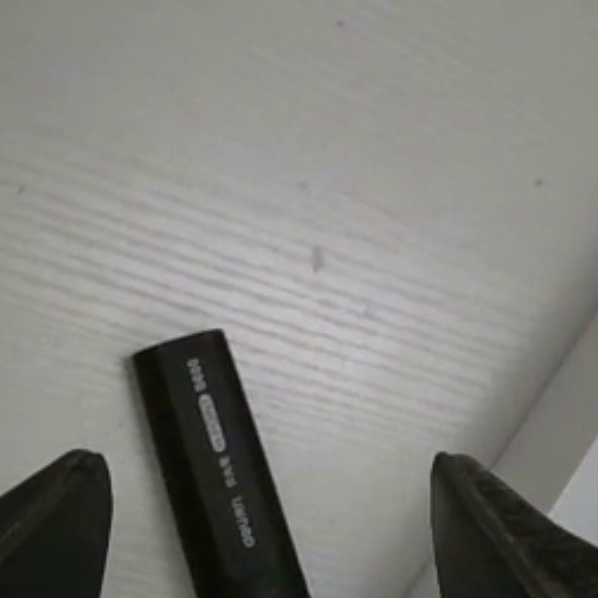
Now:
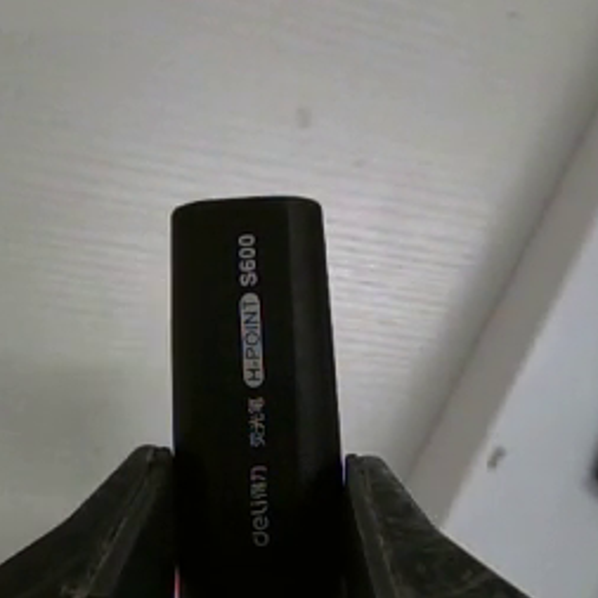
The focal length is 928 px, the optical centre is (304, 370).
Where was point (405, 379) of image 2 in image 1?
[378, 548]
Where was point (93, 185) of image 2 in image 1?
[84, 301]
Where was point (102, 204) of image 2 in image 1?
[91, 323]
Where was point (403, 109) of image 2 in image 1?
[417, 265]
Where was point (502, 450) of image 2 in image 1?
out of view
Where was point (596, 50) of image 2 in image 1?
out of view
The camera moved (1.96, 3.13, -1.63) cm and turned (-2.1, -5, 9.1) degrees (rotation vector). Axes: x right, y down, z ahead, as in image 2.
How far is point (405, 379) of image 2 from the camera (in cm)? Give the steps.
Same point in image 1: (378, 548)
Lens distortion: small
Without the rotation = (378, 548) rotated by (2.1, 5, -9.1) degrees = (484, 495)
Parallax in y = 495 - 379 = 116 px
Pixels from centre = 495 - 370 = 125 px
Depth = (focal length * move down - pixels from centre * move ahead) / parallax = (928 * 3.13 - 125 * (-1.63)) / 116 = (2904.64 - (-203.75)) / 116 = 3108.39 / 116 = 26.8 cm
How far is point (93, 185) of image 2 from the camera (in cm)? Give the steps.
Same point in image 1: (84, 301)
Lens distortion: small
Without the rotation = (84, 301) rotated by (2.1, 5, -9.1) degrees = (157, 297)
Parallax in y = 297 - 185 = 112 px
Pixels from centre = 297 - 370 = -73 px
Depth = (focal length * move down - pixels from centre * move ahead) / parallax = (928 * 3.13 - (-73) * (-1.63)) / 112 = (2904.64 - 118.99) / 112 = 2785.65 / 112 = 24.9 cm
